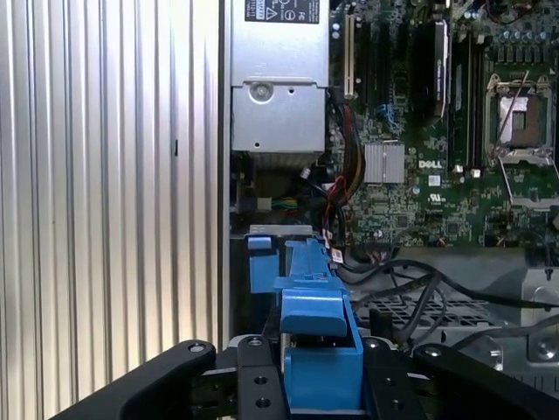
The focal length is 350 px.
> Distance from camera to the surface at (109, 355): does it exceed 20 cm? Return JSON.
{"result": true}
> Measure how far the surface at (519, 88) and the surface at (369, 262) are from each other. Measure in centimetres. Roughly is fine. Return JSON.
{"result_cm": 26}
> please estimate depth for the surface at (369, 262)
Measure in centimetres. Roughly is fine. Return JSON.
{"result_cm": 38}
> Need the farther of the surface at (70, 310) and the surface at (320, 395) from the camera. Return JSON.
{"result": "surface at (70, 310)"}
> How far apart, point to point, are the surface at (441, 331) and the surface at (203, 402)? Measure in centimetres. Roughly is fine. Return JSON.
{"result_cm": 28}
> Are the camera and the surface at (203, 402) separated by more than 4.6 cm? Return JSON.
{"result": true}
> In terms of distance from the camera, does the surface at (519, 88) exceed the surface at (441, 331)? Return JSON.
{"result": true}
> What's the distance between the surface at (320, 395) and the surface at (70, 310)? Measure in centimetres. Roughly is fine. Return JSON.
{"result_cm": 39}
